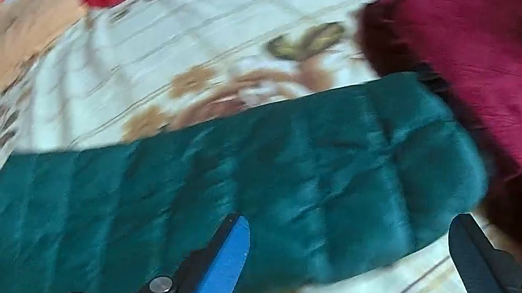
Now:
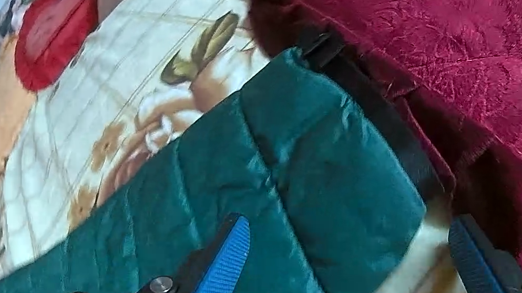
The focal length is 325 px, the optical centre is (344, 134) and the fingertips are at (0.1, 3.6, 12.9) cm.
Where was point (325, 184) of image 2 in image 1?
[427, 160]
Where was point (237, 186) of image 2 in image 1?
[355, 146]
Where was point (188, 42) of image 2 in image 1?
[296, 30]
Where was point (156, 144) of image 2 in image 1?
[255, 98]
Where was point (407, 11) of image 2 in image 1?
[485, 77]
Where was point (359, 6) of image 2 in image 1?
[452, 61]
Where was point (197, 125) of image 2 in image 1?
[311, 97]
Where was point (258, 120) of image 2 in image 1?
[387, 108]
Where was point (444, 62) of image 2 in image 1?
[504, 118]
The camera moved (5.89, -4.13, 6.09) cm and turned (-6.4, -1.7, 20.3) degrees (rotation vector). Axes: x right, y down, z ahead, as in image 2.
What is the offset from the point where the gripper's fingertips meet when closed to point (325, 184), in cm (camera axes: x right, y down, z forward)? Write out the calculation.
Match in image 1: (427, 160)
Lens distortion: small
With the camera's turn undone = (427, 160) rotated by (6.4, 1.7, -20.3) degrees = (435, 92)
Disparity in x = 435 - 325 = 110 px
Pixels from centre = 435 - 344 = 91 px
Depth = (focal length × move right - pixels from centre × move ahead) / disparity = (325 × 5.89 - 91 × 6.09) / 110 = (1914.25 - 554.19) / 110 = 1360.06 / 110 = 12.4 cm
Right of the camera = (x - centre x) × depth / focal length = (325 - 344) × 12.4 / 325 = -0.7 cm
Down from the camera = (y - centre y) × depth / focal length = (184 - 134) × 12.4 / 325 = 1.9 cm
From the fingertips = (right, down, depth) - fingertips = (-0.7, 1.9, 12.4) - (0.1, 3.6, 12.9) = (-0.8, -1.7, -0.5) cm
Would the fingertips close on that exact spot? no
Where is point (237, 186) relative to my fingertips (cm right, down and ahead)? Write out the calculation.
Match in image 1: (355, 146)
Lens distortion: small
With the camera's turn undone = (355, 146) rotated by (6.4, 1.7, -20.3) degrees = (362, 104)
Disparity in x = 362 - 237 = 125 px
Pixels from centre = 362 - 344 = 18 px
Depth = (focal length × move right - pixels from centre × move ahead) / disparity = (325 × 5.89 - 18 × 6.09) / 125 = (1914.25 - 109.62) / 125 = 1804.63 / 125 = 14.4 cm
Right of the camera ≈ -5.0 cm
Down from the camera ≈ 2.4 cm
From the fingertips = (right, down, depth) - fingertips = (-5.0, 2.4, 14.4) - (0.1, 3.6, 12.9) = (-5.1, -1.2, 1.5) cm
Would the fingertips close on that exact spot? no
